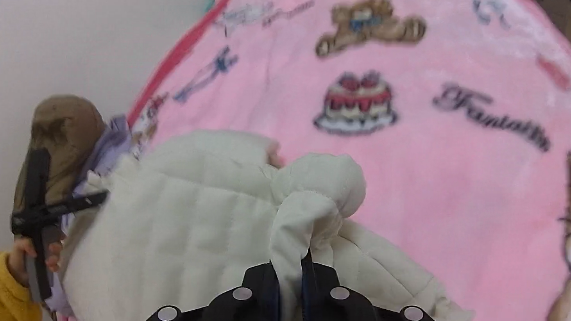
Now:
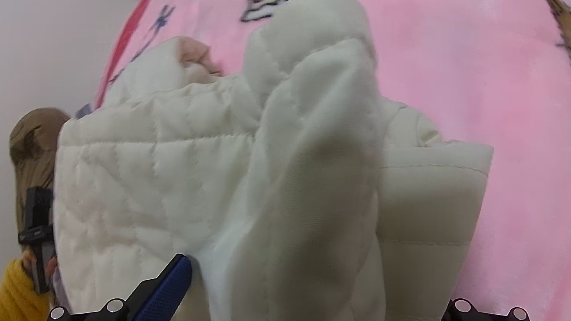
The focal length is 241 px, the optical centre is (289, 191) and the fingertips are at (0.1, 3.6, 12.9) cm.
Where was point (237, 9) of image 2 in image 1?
[310, 105]
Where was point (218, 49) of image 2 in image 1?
[283, 143]
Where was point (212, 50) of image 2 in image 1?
[279, 146]
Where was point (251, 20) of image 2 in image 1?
[324, 129]
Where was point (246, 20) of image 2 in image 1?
[319, 125]
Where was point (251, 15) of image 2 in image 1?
[325, 123]
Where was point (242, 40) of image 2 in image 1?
[309, 145]
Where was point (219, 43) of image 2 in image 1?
[285, 135]
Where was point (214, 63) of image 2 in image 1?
[278, 157]
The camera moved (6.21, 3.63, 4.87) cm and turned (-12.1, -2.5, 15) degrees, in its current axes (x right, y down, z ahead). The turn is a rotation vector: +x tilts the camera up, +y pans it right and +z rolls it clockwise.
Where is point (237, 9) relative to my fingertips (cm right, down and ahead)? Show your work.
In image 1: (310, 105)
Lens distortion: too large to triangulate
Depth by eye: about 21.2 cm
Right of the camera: about -6.0 cm
Down from the camera: about -20.9 cm
From the fingertips = (right, down, depth) - fingertips = (-6.0, -20.9, 21.2) - (0.1, 3.6, 12.9) = (-6.1, -24.5, 8.3) cm
Between the fingers? no
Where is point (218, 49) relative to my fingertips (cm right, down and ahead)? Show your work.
In image 1: (283, 143)
Lens distortion: too large to triangulate
Depth by eye: about 21.4 cm
Right of the camera: about -7.5 cm
Down from the camera: about -15.0 cm
From the fingertips = (right, down, depth) - fingertips = (-7.5, -15.0, 21.4) - (0.1, 3.6, 12.9) = (-7.6, -18.6, 8.5) cm
Between the fingers? no
